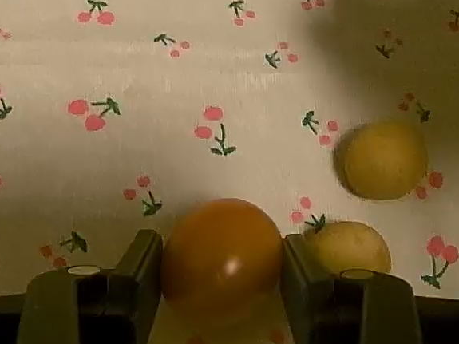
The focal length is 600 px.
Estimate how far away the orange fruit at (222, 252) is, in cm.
15.0
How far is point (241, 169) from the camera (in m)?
0.19
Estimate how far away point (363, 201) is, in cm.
19.3
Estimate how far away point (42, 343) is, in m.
0.08
